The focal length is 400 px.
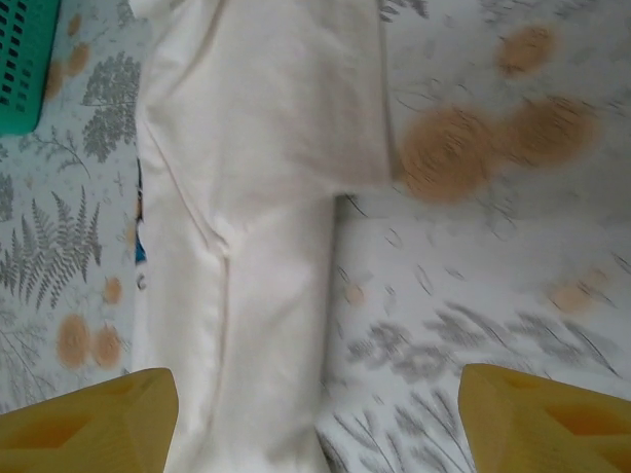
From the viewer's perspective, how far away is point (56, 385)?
0.989ft

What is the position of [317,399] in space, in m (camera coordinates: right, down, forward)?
(0.001, 0.078, 0.192)

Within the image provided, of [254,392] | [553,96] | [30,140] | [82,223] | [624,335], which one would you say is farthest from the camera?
[30,140]

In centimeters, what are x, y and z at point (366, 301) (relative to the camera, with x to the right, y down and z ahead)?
(2.4, 3.1, 19.3)

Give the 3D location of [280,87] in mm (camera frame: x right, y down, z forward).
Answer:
(-18, -76, 204)

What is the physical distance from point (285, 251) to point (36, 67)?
32.6 centimetres

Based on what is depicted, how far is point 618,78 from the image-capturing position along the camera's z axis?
0.16 metres

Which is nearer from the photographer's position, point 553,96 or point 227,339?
point 553,96

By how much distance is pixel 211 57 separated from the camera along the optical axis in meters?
0.24

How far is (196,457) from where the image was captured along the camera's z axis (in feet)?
0.67

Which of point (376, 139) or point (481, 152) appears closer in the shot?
point (481, 152)

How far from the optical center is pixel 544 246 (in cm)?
16.1

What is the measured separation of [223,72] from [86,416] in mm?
202

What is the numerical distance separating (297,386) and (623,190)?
0.15 m

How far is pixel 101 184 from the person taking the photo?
306mm

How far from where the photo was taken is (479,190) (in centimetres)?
17.5

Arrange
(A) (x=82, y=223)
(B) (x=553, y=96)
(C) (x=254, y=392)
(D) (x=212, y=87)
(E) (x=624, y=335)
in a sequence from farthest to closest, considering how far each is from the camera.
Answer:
(A) (x=82, y=223)
(D) (x=212, y=87)
(C) (x=254, y=392)
(B) (x=553, y=96)
(E) (x=624, y=335)

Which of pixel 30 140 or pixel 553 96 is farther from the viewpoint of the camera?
pixel 30 140

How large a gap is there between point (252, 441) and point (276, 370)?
0.04 m

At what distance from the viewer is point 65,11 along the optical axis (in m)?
0.36

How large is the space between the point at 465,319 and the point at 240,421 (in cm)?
11.4

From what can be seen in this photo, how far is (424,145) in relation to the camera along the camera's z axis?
0.19 m

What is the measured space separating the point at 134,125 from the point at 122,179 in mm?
41
